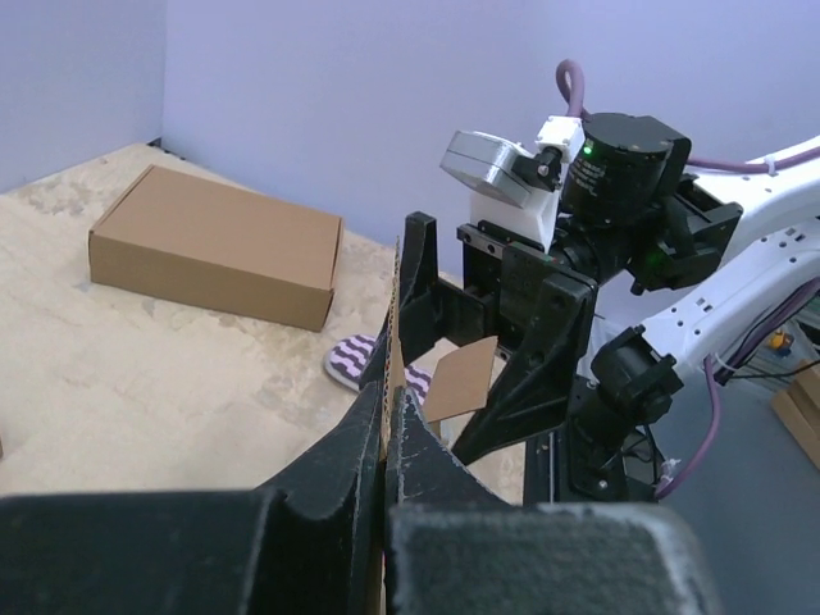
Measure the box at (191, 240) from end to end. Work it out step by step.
Actual size ≈ 25.7 cm
Edges: (101, 218), (335, 276)
Apparent size = √((335 − 101)² + (276 − 218)²) = 241 px
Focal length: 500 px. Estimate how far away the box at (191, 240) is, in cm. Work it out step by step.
Distance = focal length × actual size / apparent size = 500 × 25.7 / 241 = 53.3 cm
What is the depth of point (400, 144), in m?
0.78
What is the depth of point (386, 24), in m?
0.69
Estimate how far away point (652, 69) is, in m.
0.65
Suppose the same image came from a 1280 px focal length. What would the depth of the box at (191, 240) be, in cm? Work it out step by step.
Distance = focal length × actual size / apparent size = 1280 × 25.7 / 241 = 136.5 cm
